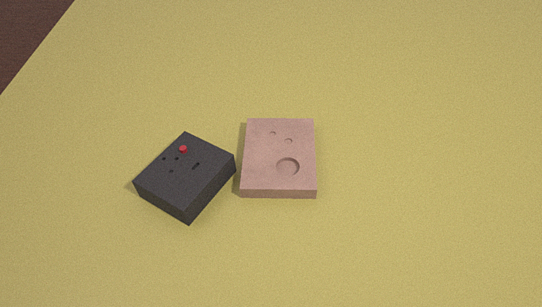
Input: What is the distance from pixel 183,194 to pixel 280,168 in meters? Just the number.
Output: 0.16
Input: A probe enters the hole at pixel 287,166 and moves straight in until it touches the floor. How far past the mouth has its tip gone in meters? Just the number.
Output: 0.01
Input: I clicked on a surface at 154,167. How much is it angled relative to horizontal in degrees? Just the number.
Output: 0
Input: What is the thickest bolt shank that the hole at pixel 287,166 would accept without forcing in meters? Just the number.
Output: 0.04
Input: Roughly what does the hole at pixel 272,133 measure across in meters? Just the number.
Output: 0.01
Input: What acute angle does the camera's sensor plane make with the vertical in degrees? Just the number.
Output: 50
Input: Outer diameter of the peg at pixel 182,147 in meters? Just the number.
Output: 0.01
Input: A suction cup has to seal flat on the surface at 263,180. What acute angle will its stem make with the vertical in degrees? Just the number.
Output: 0
